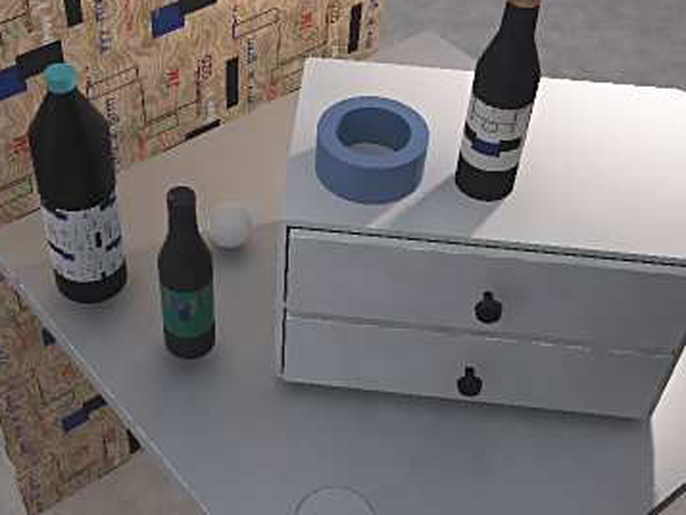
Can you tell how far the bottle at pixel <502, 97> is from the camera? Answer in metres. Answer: Somewhere near 1.0 m.
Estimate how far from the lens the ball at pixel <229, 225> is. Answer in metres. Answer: Somewhere near 1.3 m.
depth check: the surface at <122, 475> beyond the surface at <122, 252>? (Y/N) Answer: Y.
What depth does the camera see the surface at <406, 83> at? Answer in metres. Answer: It's about 1.2 m away.
